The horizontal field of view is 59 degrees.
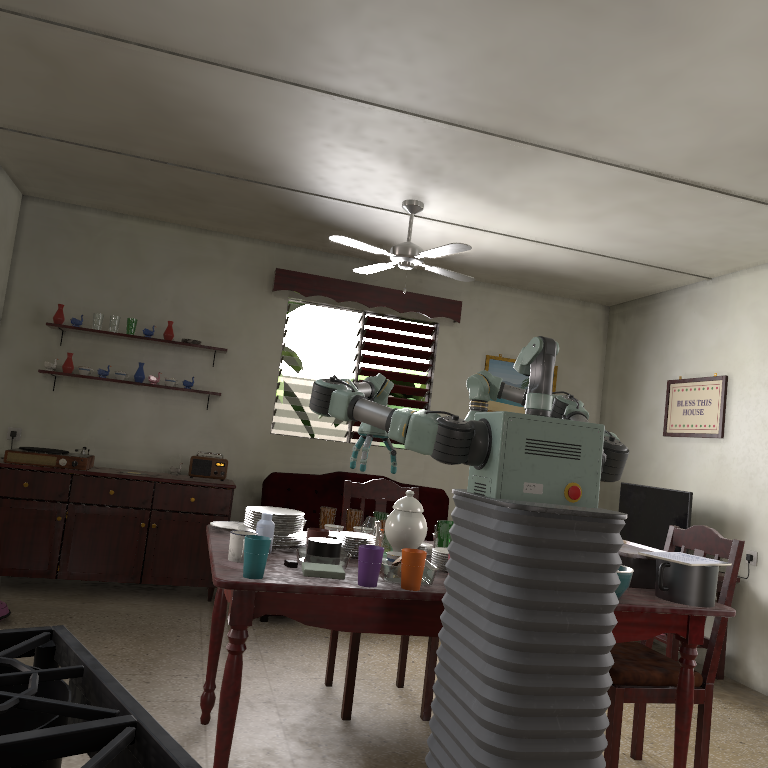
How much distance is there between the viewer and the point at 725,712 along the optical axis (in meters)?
3.536

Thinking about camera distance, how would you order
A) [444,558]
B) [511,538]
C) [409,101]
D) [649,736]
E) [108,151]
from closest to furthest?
[511,538] → [444,558] → [409,101] → [649,736] → [108,151]

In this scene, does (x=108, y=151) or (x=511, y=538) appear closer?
(x=511, y=538)

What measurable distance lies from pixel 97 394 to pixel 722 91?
415.0 cm

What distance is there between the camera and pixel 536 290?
5.717m

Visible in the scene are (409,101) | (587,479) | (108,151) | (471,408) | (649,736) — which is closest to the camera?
(587,479)

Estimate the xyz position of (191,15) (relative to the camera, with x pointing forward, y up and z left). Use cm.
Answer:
(241.4, 130.8, 68.3)

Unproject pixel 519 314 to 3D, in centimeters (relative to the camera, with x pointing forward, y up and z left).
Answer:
(572.2, 58.5, -114.0)

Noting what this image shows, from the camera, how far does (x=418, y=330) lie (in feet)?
18.211

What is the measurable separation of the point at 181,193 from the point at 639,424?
12.383 feet

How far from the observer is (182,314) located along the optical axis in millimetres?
4979

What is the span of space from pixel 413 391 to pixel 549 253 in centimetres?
155.1

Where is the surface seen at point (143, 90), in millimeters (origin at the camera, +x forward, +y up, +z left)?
(3012, 1300, 1065)

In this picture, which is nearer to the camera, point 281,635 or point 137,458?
point 281,635

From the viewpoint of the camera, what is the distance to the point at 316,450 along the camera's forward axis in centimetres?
519.4

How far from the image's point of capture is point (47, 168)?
13.622 ft

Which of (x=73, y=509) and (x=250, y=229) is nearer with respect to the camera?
(x=73, y=509)

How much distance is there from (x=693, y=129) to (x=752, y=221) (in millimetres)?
1164

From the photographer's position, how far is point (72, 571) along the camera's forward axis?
4258 millimetres

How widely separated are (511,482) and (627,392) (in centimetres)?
432.9

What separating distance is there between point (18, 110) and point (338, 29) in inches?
75.67

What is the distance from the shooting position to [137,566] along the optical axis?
436.7cm

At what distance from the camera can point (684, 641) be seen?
2.348 m
